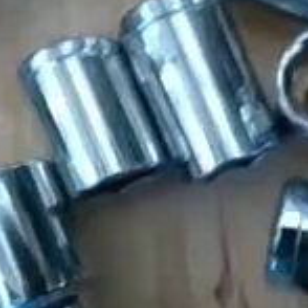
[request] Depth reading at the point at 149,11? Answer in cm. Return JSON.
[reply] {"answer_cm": 9.5}
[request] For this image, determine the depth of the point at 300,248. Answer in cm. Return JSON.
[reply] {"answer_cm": 8.8}
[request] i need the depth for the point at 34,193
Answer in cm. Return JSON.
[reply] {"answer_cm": 9.6}
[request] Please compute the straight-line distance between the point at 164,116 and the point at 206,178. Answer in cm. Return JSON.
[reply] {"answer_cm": 1.0}
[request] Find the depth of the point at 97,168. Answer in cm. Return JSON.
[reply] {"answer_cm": 9.4}
